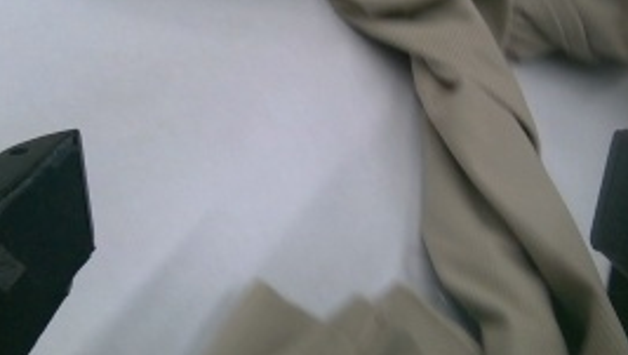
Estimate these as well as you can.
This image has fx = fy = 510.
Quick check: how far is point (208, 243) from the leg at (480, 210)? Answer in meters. 0.087 meters
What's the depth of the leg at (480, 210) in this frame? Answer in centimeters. 16.7 centimeters
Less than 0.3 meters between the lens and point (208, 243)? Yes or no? yes
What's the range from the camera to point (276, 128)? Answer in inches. 6.6 inches
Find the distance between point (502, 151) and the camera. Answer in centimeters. 17.6 centimeters
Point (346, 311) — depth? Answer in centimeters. 14.0 centimeters
